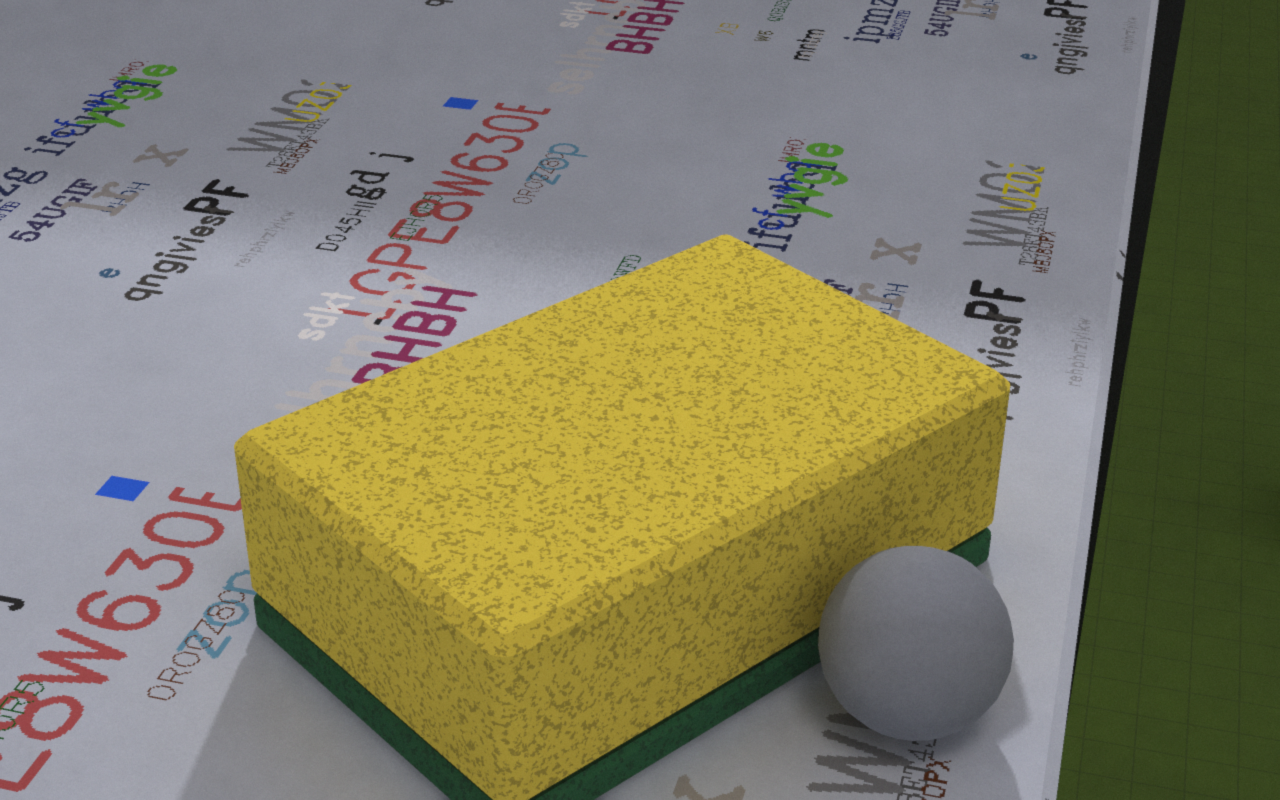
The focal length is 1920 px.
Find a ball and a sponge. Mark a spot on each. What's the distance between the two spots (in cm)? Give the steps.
Ball: pixel (916, 643), depth ≈ 25.2 cm
Sponge: pixel (609, 515), depth ≈ 25.4 cm
Gap in the image plane ≈ 4.4 cm
Depth gap = 25.4 − 25.2 = 0.2 cm
Straight-line distance = √(gap in the image plane² + depth gap²) = √(4.4² + 0.2²) = 4.4 cm
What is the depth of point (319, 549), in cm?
25.9
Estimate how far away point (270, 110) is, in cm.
44.8
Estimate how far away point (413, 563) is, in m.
0.244
